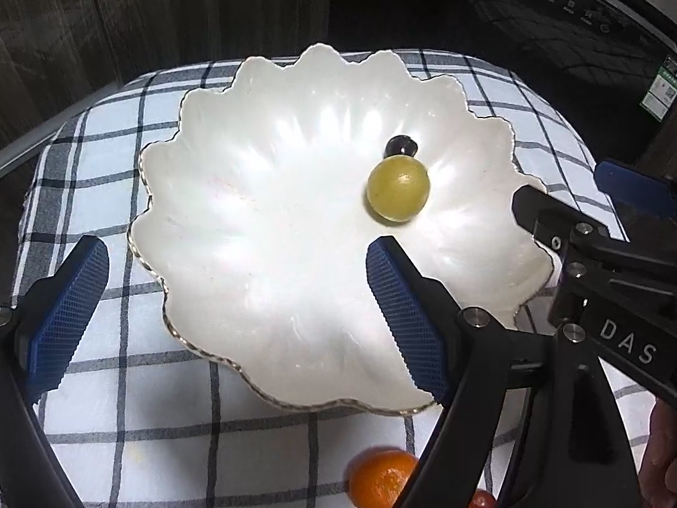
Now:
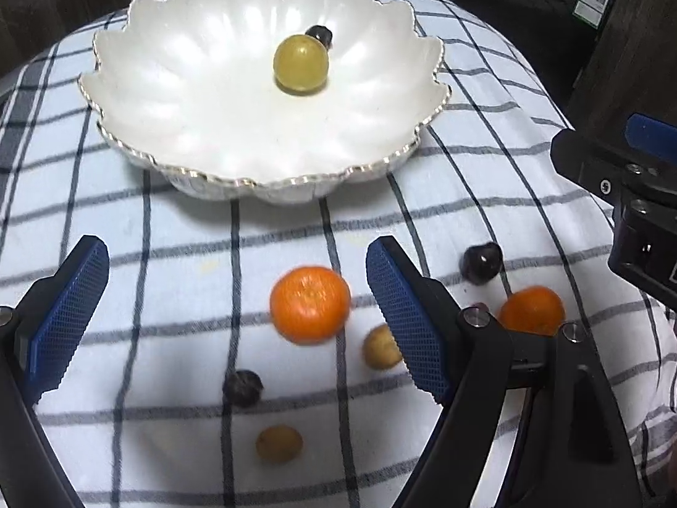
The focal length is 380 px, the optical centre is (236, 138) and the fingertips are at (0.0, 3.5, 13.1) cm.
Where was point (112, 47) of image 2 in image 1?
[163, 168]
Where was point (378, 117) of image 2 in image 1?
[467, 263]
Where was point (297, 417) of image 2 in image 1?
out of view
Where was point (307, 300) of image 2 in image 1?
[390, 493]
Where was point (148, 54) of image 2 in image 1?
[205, 166]
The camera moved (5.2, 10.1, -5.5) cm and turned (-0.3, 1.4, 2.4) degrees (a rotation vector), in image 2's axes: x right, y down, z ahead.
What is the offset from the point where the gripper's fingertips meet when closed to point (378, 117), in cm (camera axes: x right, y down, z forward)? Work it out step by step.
In image 1: (467, 263)
Lens distortion: too large to triangulate
Depth ≈ 29.2 cm
Right of the camera ≈ 11.5 cm
Down from the camera ≈ -1.7 cm
From the fingertips = (right, down, depth) − fingertips = (11.5, -1.7, 29.2) − (0.0, 3.5, 13.1) = (11.5, -5.2, 16.1) cm
Between the fingers? no
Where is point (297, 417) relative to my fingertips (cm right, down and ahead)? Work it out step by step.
In image 1: out of view, so can't triangulate
Depth ≈ 16.1 cm
Right of the camera ≈ 3.2 cm
Down from the camera ≈ 14.9 cm
From the fingertips = (right, down, depth) − fingertips = (3.2, 14.9, 16.1) − (0.0, 3.5, 13.1) = (3.2, 11.4, 3.0) cm
Between the fingers? no
